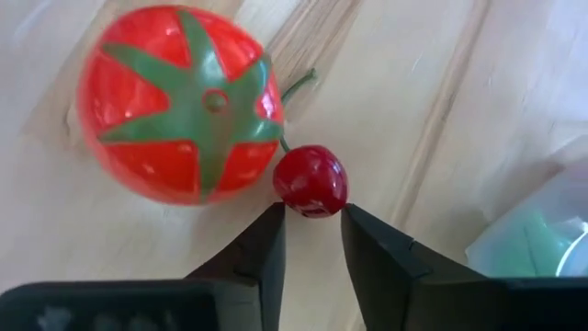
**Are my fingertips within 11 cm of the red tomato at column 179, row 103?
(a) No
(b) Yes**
(b) Yes

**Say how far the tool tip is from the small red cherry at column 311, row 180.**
1.5 cm

